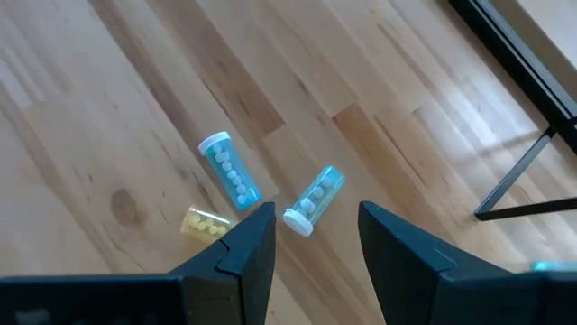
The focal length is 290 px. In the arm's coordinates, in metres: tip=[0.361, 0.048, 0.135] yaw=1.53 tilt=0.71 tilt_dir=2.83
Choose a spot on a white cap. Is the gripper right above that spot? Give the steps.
White cap: at (293, 218)
Going straight down, the gripper lands at: (267, 238)
Gap right in the picture ≈ 0.017 m
Gap up in the picture ≈ 0.015 m
Picture right, in the arm's axes = (cos(yaw), sin(yaw)) = (cos(1.53), sin(1.53)) = (0.041, 0.999)
Picture up, in the arm's axes = (-sin(yaw), cos(yaw)) = (-0.999, 0.041)
Move = gap right × picture right + gap up × picture up = 0.017 × (0.041, 0.999) + 0.015 × (-0.999, 0.041) = (-0.014, 0.018) m
Goal = tip + move = (0.361, 0.048) + (-0.014, 0.018) = (0.347, 0.066) m
Length of the move = √((-0.014)² + 0.018²) = 0.023 m
Lined up (within 0.02 m)? 0.023 ≥ 0.02, so no
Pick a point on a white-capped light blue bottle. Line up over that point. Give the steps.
White-capped light blue bottle: at (215, 148)
Going straight down, the gripper lands at: (267, 238)
Gap right in the picture ≈ -0.048 m
Gap up in the picture ≈ 0.070 m
Picture right, in the arm's axes = (cos(yaw), sin(yaw)) = (cos(1.53), sin(1.53)) = (0.041, 0.999)
Picture up, in the arm's axes = (-sin(yaw), cos(yaw)) = (-0.999, 0.041)
Move = gap right × picture right + gap up × picture up = -0.048 × (0.041, 0.999) + 0.070 × (-0.999, 0.041) = (-0.072, -0.045) m
Goal = tip + move = (0.361, 0.048) + (-0.072, -0.045) = (0.289, 0.003) m
Length of the move = √((-0.072)² + (-0.045)²) = 0.085 m
Lined up before the move (within 0.02 m)? 0.085 ≥ 0.02, so no
